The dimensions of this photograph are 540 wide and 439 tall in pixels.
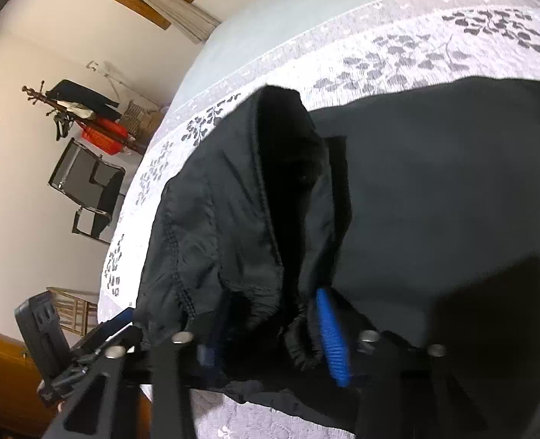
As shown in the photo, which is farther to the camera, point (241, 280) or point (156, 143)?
point (156, 143)

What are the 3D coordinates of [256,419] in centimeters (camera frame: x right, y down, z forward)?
(-1.4, 18.5, 15.9)

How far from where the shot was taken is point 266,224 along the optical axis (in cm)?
11.1

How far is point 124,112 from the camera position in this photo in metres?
1.860

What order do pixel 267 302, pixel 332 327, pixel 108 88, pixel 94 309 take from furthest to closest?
1. pixel 108 88
2. pixel 94 309
3. pixel 267 302
4. pixel 332 327

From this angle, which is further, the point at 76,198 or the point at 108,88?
the point at 108,88

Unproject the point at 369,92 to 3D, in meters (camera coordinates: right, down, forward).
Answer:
(0.109, -0.143, 0.215)

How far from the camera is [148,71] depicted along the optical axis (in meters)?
1.865

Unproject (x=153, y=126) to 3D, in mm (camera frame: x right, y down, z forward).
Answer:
(-1196, -963, 2059)

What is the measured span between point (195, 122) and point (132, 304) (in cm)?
43.6

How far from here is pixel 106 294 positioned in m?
0.508

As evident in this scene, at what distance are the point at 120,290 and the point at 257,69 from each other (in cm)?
59.3

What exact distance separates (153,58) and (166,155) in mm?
2087

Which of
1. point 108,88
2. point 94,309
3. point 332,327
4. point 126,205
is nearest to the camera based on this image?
point 332,327

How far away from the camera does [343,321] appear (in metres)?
0.075

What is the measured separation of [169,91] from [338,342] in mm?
2819

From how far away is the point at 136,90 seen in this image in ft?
6.720

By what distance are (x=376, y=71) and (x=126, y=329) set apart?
391 mm

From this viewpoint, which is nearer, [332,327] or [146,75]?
[332,327]

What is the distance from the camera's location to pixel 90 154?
1.352 m

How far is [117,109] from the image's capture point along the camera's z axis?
1.578 metres

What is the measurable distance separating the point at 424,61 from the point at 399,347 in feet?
0.946

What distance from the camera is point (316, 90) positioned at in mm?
278
